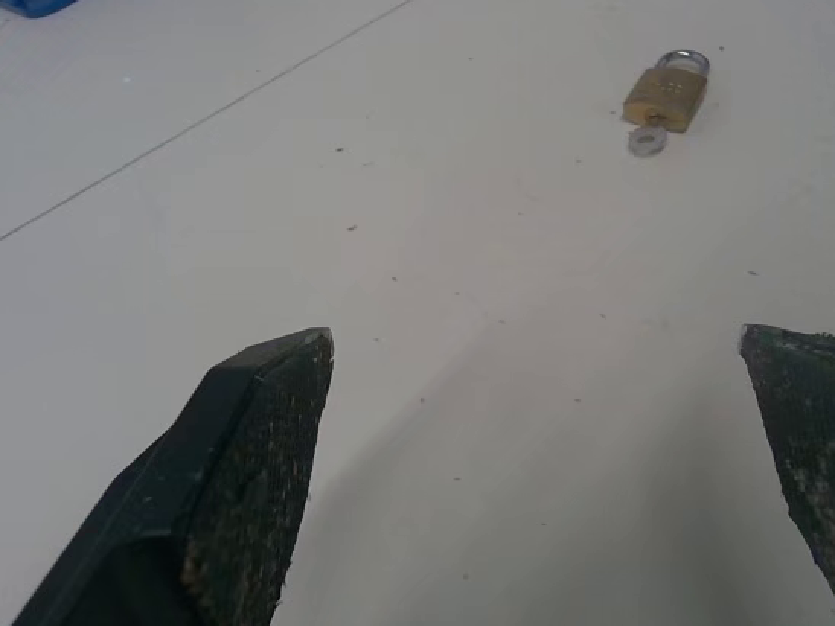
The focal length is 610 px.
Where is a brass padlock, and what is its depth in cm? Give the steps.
Position in the image: (665, 98)
Endpoints: (643, 76), (700, 104)
Span in the image = sqrt((700 - 643)^2 + (104 - 76)^2) = 64 px
Actual span: about 2.3 cm
Depth = focal length * actual span / span in the image = 610 * 2.3 / 64 = 21.9 cm
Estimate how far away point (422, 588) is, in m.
0.127
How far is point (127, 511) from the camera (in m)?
0.058
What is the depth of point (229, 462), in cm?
6.4
